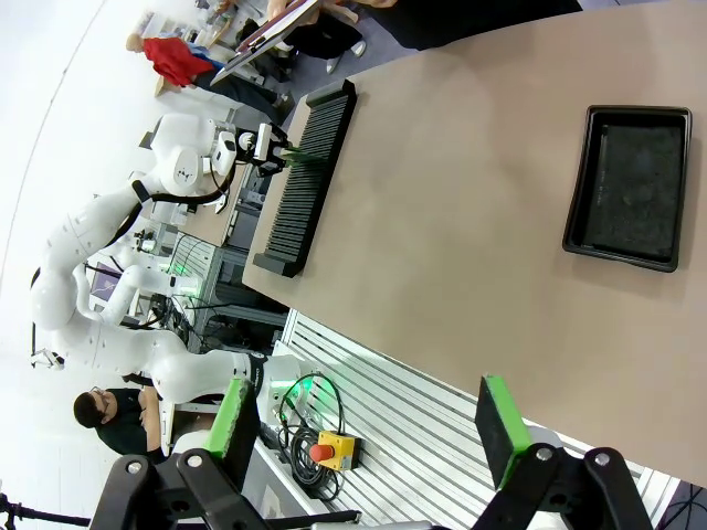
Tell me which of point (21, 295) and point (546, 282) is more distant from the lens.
Point (21, 295)
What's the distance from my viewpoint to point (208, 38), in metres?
3.85 m
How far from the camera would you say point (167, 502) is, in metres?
0.09 m
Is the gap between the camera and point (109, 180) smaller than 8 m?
Yes
